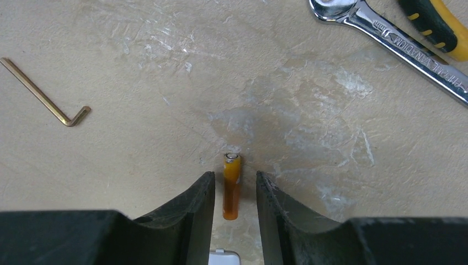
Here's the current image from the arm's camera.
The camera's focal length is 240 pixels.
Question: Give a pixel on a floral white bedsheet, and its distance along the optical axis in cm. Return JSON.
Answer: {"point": null, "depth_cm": null}

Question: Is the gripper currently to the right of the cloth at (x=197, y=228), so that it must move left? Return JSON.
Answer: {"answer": null}

